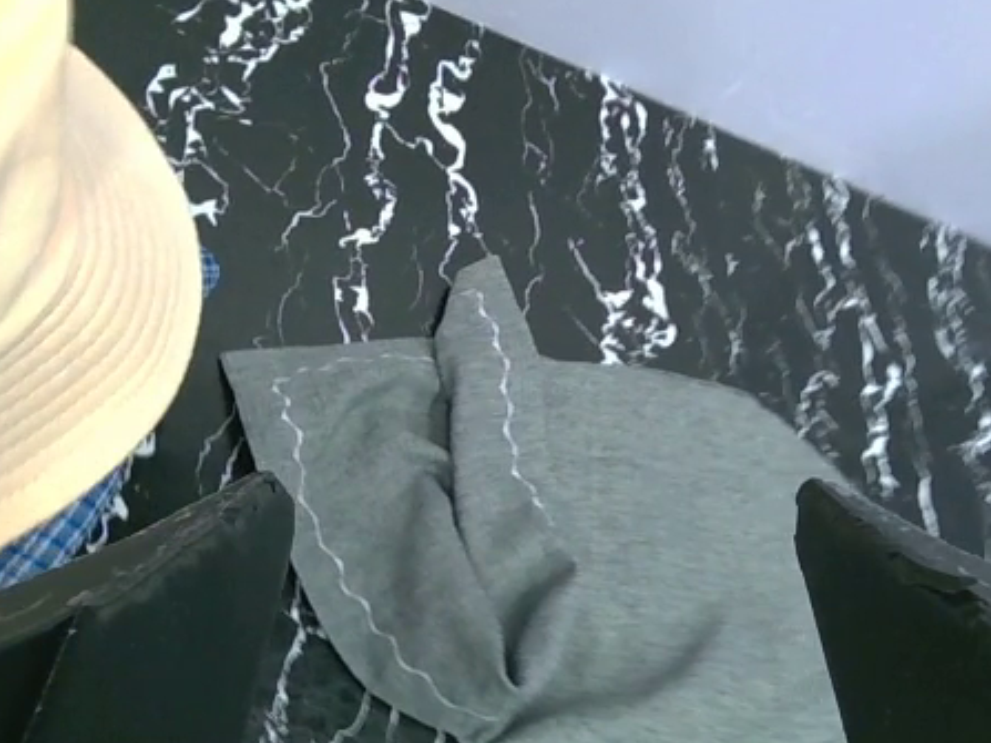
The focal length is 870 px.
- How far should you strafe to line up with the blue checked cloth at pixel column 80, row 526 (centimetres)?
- That's 13.9 centimetres left.
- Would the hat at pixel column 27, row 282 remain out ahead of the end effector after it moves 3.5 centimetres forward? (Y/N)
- Y
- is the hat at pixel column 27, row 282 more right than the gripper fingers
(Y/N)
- N
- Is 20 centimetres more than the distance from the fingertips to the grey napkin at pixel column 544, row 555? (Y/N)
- N
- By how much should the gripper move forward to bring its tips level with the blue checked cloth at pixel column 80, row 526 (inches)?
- Around 1.9 inches to go.
